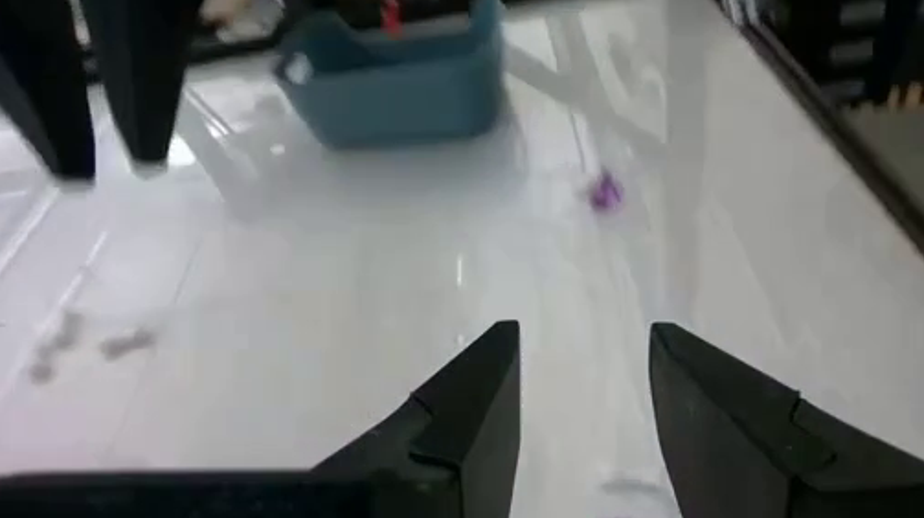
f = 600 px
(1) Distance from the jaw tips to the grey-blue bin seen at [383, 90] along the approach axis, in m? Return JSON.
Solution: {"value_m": 0.292}
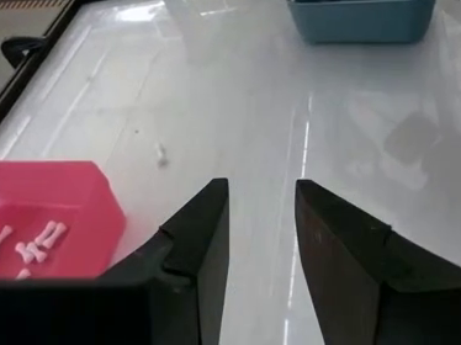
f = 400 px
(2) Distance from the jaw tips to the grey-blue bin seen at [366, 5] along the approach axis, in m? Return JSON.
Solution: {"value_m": 0.302}
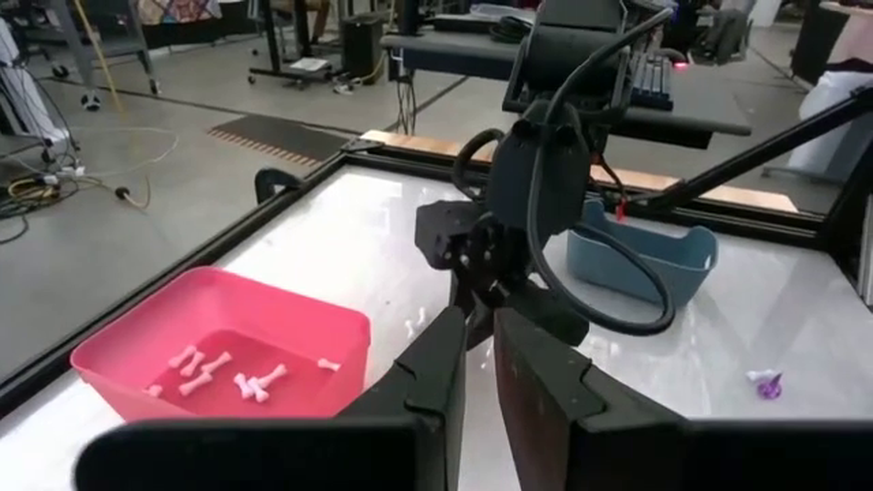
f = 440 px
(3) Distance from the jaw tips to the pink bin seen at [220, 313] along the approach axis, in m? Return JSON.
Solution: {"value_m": 0.270}
